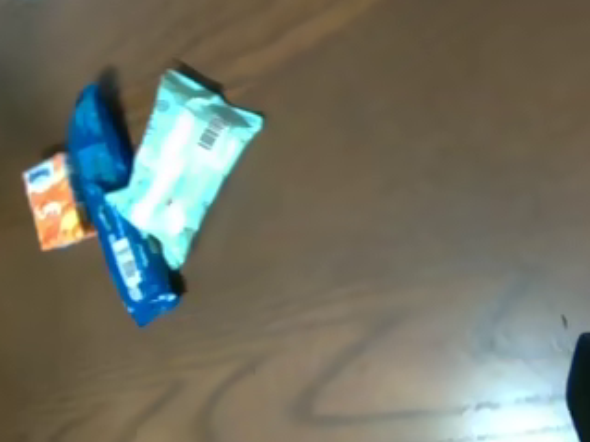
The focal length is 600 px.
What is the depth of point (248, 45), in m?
0.43
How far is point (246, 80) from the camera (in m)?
0.43
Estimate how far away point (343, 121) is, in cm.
39.0
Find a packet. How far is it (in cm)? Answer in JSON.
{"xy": [202, 132], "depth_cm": 41.8}
